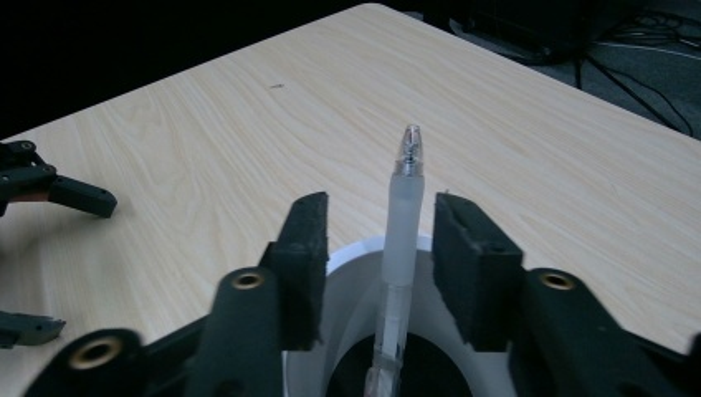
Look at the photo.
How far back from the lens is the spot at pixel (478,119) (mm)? 328 mm
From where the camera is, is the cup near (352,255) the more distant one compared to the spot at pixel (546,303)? Yes
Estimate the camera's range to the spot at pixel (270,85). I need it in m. 0.390 m
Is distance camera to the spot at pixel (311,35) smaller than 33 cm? No
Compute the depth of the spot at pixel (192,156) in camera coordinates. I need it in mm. 322 mm
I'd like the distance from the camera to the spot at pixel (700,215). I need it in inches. 9.6 in
